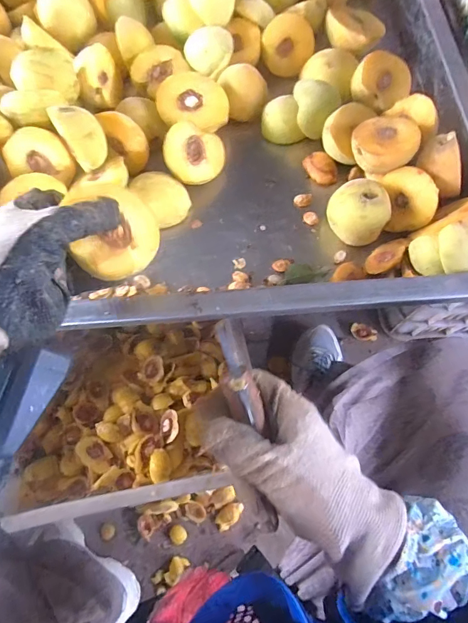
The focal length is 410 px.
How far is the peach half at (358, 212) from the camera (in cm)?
41.6
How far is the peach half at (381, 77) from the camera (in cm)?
47.2
